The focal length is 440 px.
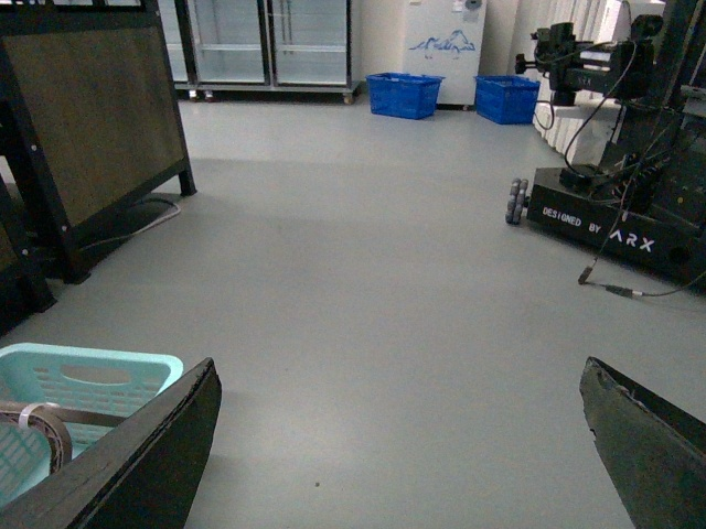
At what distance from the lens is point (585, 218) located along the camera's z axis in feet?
4.00

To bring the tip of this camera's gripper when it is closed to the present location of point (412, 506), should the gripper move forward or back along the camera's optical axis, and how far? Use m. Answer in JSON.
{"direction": "forward", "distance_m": 0.538}

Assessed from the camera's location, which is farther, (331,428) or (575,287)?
(575,287)

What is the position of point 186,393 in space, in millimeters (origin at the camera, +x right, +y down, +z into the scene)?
(-32, 24, 85)

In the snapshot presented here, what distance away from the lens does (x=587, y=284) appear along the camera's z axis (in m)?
1.16

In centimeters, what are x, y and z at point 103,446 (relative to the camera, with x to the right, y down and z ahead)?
(-4.0, 2.8, 6.9)

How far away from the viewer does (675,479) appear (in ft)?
0.24

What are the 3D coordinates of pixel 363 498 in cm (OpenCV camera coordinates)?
(1.5, 34.0, 64.8)

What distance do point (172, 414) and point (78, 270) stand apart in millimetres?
1243

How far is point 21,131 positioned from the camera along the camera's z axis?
3.077ft

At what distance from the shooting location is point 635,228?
1.13 metres

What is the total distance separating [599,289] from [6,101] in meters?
1.44

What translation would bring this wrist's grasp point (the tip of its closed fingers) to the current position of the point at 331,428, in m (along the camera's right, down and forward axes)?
(-0.046, 0.253, 0.661)

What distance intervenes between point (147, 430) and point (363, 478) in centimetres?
67.2

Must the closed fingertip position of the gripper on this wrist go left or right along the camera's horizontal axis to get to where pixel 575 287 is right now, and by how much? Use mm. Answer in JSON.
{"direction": "right", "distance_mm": 574}

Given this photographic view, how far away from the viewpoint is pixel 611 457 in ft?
0.29

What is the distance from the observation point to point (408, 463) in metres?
0.70

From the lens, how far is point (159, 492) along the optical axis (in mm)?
75

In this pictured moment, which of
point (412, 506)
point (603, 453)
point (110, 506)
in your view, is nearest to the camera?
point (110, 506)

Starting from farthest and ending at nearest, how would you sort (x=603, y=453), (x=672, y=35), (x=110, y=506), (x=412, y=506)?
(x=672, y=35) > (x=412, y=506) > (x=603, y=453) > (x=110, y=506)

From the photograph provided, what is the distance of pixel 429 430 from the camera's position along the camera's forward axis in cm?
75.6

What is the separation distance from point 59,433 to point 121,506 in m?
0.57

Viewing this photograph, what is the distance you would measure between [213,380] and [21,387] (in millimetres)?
714

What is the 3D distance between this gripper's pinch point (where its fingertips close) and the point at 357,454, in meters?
0.68

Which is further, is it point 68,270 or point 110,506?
point 68,270

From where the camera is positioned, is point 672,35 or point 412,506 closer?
point 412,506
